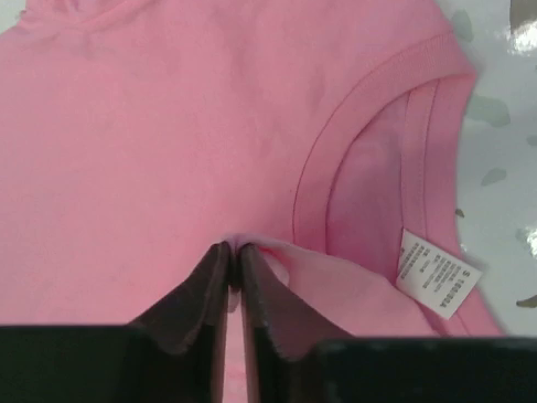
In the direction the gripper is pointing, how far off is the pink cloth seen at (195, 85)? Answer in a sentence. The fingertips would come level with the pink cloth seen at (195, 85) after a forward move of 139 millimeters.
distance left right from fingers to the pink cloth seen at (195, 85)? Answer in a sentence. The side offset from the fingertips to the pink cloth seen at (195, 85) works out to 24 millimeters to the left.
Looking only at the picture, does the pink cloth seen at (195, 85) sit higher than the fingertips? Yes.
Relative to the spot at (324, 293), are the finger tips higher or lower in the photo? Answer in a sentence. In the photo, the finger tips appear higher than the spot at (324, 293).
